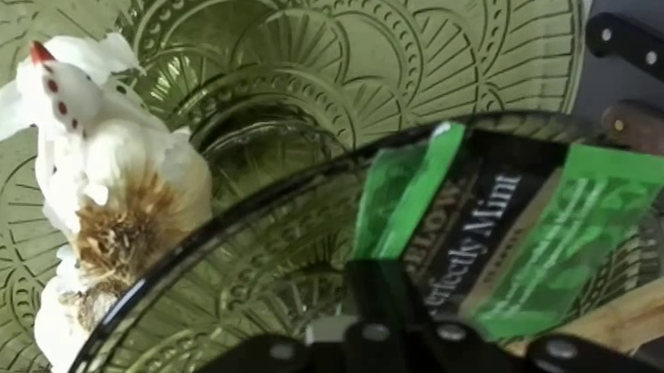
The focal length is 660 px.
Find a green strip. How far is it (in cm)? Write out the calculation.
Pixel: (444, 144)
Opposite edges: (384, 258), (456, 123)
Span in the image = √((456 - 384)² + (258 - 123)²) = 153 px
Physical span ≈ 3.6 cm
Distance = focal length × physical span / span in the image = 660 × 3.6 / 153 = 15.5 cm
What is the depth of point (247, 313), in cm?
16.9
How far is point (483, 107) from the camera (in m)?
0.312
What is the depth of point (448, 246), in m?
0.167
